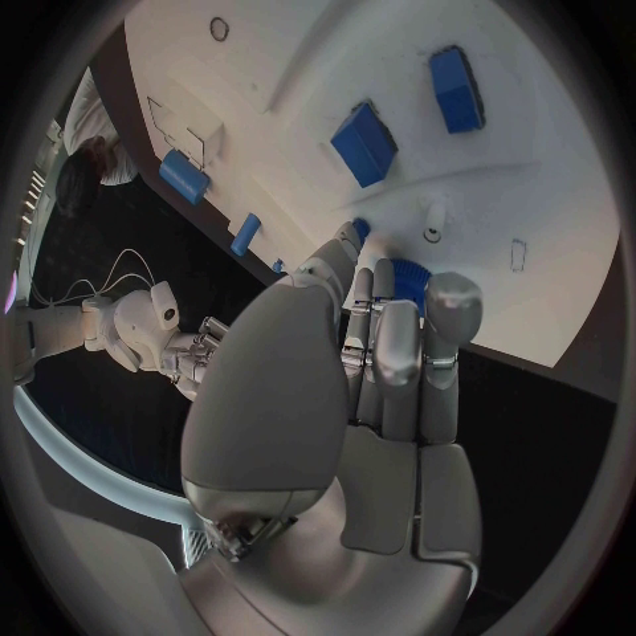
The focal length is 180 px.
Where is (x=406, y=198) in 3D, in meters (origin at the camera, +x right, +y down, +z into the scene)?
(0.047, -0.052, 0.084)

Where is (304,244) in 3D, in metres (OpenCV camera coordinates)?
(-0.017, -0.061, 0.182)

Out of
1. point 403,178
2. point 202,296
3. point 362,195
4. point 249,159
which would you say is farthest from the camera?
point 202,296

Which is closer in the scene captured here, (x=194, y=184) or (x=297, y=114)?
(x=297, y=114)

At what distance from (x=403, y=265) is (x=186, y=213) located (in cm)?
60.7

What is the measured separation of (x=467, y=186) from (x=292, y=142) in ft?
0.300

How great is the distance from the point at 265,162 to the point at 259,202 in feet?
0.129

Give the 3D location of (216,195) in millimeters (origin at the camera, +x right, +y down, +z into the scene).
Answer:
(-141, -132, 200)

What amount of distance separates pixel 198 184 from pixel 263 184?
95 millimetres

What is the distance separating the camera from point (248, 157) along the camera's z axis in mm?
116

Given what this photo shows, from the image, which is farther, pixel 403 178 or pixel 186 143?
pixel 186 143

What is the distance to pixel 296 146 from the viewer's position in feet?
0.276

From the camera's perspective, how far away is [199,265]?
628 mm

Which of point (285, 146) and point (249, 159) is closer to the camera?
point (285, 146)

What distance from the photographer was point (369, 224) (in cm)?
11.8

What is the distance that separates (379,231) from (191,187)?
20.4 cm

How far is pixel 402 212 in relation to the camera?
9.3cm

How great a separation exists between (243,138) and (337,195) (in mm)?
80

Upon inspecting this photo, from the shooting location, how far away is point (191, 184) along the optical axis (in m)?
0.153

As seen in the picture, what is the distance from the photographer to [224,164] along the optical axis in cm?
13.7

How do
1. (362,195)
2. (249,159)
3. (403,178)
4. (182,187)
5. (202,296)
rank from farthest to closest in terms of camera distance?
(202,296) → (182,187) → (249,159) → (362,195) → (403,178)

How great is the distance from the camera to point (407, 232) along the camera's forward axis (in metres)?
0.103

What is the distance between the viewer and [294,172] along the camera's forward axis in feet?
0.365
